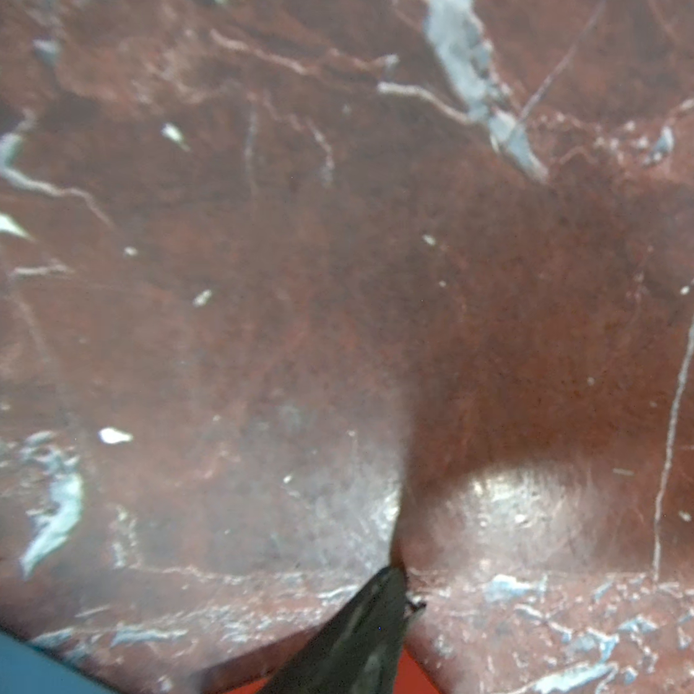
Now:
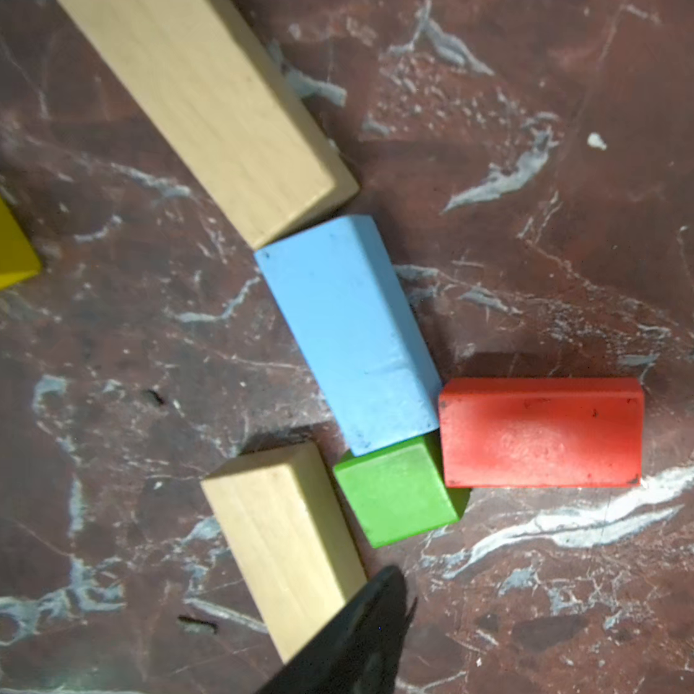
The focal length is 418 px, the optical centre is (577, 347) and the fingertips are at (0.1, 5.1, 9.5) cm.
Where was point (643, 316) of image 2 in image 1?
[316, 584]
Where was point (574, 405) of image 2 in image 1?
out of view
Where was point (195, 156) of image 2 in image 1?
out of view
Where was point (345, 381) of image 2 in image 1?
out of view
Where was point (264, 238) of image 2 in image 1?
out of view
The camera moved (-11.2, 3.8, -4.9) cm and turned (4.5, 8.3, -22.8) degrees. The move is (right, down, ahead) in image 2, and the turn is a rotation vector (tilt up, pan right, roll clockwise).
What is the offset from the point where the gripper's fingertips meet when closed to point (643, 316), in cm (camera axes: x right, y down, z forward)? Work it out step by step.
In image 1: (316, 584)
Lens distortion: small
Corrected for the turn = (316, 584) rotated by (-4.5, -8.3, 22.8) degrees = (114, 507)
Parallax in x = 114 - 643 = -529 px
Pixels from centre = 114 - 577 = -463 px
Depth = (focal length × move right - pixels from centre × move ahead) / parallax = (418 × (-11.2) - (-463) × (-4.9)) / (-529) = (-4681.6 - 2268.7) / (-529) = -6950.3 / (-529) = 13.1 cm
Right of the camera = (x - centre x) × depth / focal length = (643 - 577) × 13.1 / 418 = 2.1 cm
Down from the camera = (y - centre y) × depth / focal length = (316 - 347) × 13.1 / 418 = -1.0 cm
From the fingertips = (right, down, depth) - fingertips = (2.1, -1.0, 13.1) - (0.1, 5.1, 9.5) = (2.0, -6.1, 3.6) cm
Between the fingers? no
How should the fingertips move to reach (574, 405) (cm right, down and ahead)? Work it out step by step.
In image 1: out of view, so can't triangulate
Depth ≈ 12.3 cm
Right of the camera = (x - centre x) × depth / focal length = (574 - 577) × 12.3 / 418 = -0.1 cm
Down from the camera = (y - centre y) × depth / focal length = (405 - 347) × 12.3 / 418 = 1.7 cm
From the fingertips = (right, down, depth) - fingertips = (-0.1, 1.7, 12.3) - (0.1, 5.1, 9.5) = (-0.2, -3.4, 2.8) cm
Between the fingers? no
